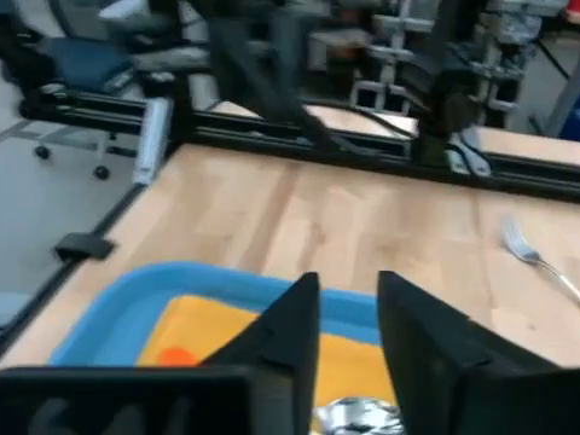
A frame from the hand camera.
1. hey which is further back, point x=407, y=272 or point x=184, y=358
point x=407, y=272
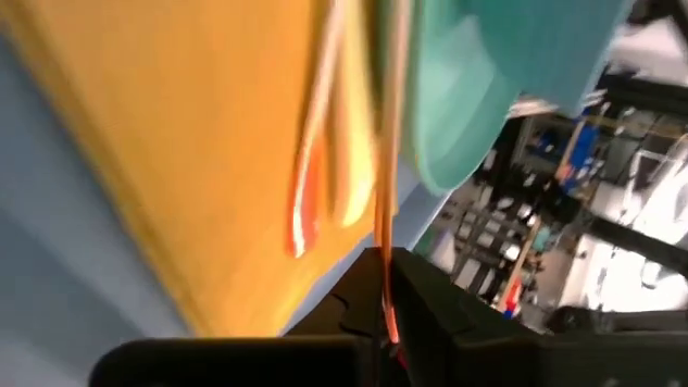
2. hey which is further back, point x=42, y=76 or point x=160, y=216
point x=160, y=216
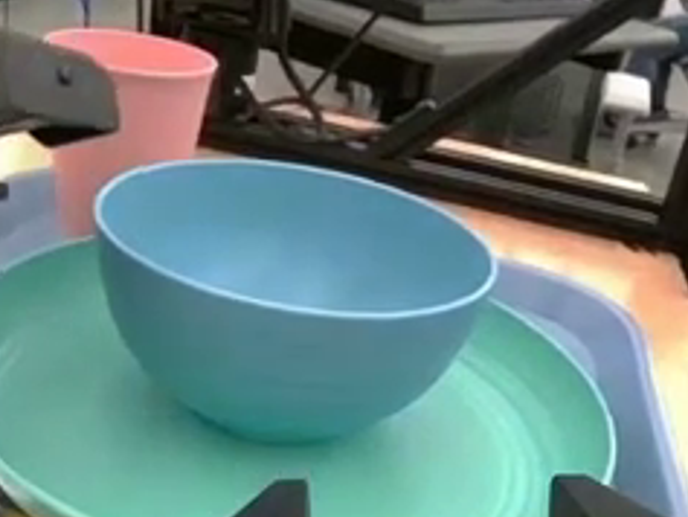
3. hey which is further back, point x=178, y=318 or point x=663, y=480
point x=663, y=480
